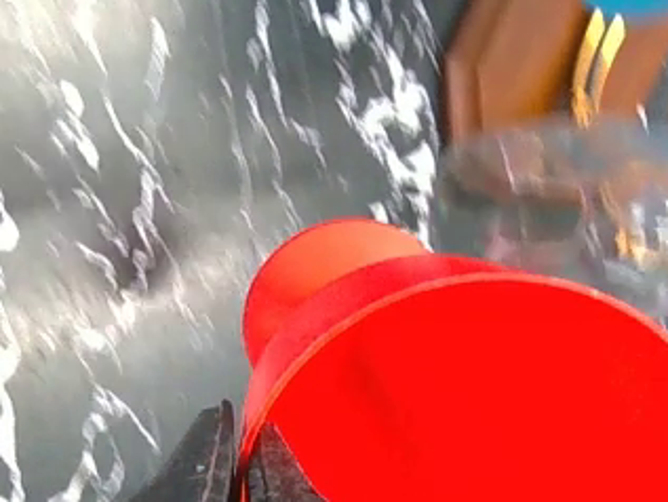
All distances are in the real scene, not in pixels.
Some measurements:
The spot at pixel (x=17, y=220) lies at a distance from the spot at pixel (x=171, y=439) of about 13 centimeters.
Between the spot at pixel (x=171, y=439) and the spot at pixel (x=24, y=224), the one that lies farther from the camera is the spot at pixel (x=171, y=439).
The distance from the camera to the spot at pixel (x=17, y=220) is 33 centimeters.
